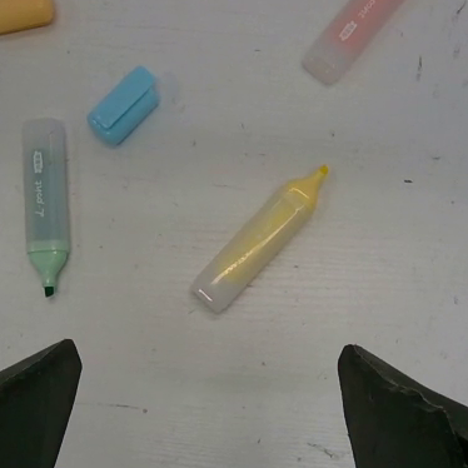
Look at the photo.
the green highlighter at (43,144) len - 103 mm
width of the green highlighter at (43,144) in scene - 23 mm
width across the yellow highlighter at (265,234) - 23 mm
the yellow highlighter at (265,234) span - 103 mm
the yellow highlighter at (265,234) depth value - 272 mm
